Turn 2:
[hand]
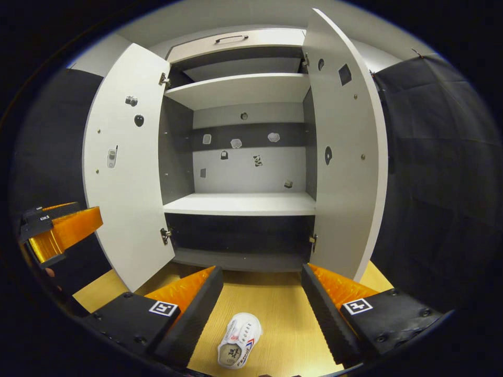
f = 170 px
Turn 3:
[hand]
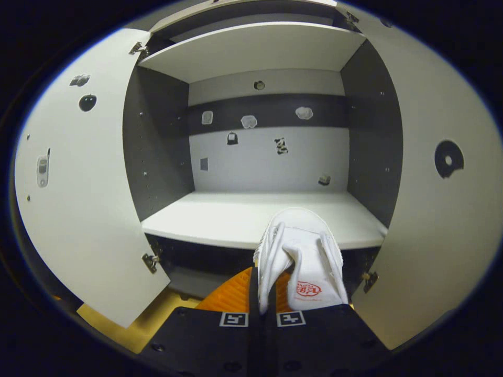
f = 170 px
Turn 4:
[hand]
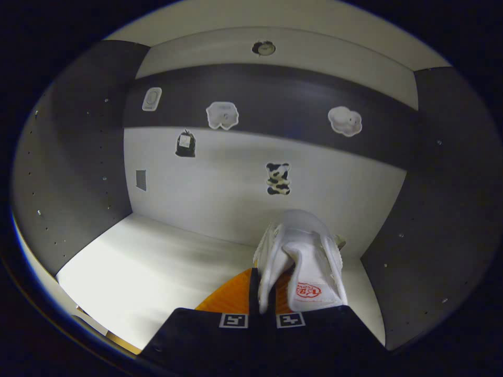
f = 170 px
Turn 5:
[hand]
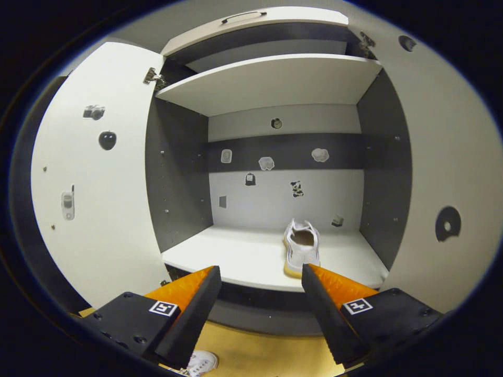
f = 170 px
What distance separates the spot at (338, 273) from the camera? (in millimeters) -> 242
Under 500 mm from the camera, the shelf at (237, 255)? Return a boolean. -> true
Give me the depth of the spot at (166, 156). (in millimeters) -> 383
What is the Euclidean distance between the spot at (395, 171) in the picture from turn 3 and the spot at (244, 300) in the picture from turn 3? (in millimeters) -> 292
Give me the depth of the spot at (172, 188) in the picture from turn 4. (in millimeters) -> 267
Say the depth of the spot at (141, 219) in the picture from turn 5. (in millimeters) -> 288
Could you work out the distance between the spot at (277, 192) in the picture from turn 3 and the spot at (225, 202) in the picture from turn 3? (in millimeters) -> 159
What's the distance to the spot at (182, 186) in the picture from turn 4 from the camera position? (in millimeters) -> 261
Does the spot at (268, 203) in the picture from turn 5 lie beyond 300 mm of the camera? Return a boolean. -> true
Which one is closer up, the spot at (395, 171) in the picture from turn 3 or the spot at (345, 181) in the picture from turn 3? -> spot at (395, 171) in the picture from turn 3
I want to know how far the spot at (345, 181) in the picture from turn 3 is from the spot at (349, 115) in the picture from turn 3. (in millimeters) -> 230
